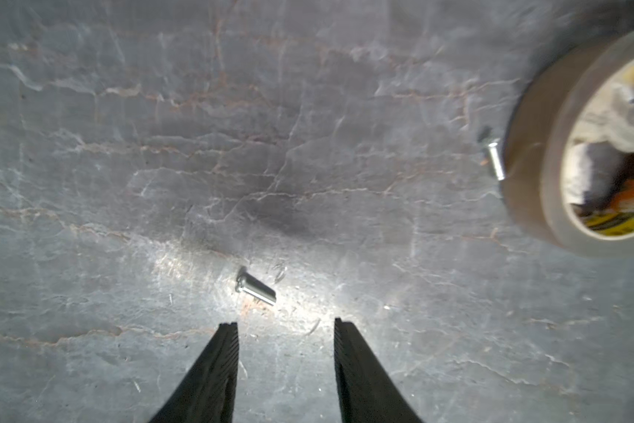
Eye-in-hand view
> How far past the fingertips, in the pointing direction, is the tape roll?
2.1 in
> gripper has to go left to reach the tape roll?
no
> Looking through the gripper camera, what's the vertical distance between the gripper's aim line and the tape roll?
up by 3.0 in
